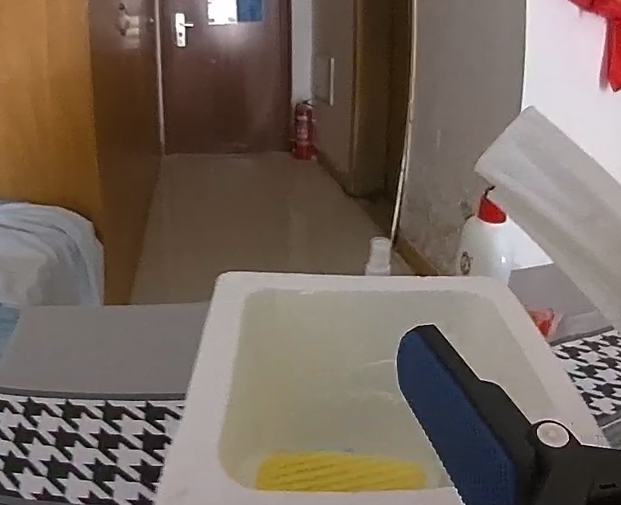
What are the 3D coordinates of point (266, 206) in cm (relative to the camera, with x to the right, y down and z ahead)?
(-25.4, -27.0, 286.7)

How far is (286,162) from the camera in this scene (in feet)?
11.901

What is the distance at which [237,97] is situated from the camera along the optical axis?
12.015 feet

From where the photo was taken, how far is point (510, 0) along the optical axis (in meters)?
1.309

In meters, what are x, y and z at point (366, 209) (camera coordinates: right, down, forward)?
(0.335, -0.246, 2.892)

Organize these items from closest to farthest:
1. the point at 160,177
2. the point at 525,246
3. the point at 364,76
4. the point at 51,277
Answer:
the point at 51,277 < the point at 525,246 < the point at 364,76 < the point at 160,177

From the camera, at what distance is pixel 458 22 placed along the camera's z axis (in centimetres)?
162.7

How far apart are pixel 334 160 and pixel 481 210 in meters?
2.964

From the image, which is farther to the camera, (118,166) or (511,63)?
(118,166)

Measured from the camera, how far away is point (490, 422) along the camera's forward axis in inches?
3.31

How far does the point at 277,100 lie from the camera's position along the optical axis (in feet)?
12.302

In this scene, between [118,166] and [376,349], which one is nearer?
[376,349]

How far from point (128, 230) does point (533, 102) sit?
156.0 centimetres

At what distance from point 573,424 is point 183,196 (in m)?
2.890

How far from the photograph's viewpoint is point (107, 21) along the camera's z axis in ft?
4.474

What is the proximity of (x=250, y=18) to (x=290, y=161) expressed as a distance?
1.138m

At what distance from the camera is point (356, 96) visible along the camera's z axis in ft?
9.084

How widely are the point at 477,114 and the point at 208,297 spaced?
123.1 cm

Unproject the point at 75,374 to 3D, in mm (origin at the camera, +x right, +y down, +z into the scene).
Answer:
(-214, 121, 417)

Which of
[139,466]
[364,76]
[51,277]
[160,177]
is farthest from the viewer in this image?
[160,177]

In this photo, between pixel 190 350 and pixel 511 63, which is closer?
pixel 190 350

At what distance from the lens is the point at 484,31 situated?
149.2cm

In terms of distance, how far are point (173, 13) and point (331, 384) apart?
363.8cm
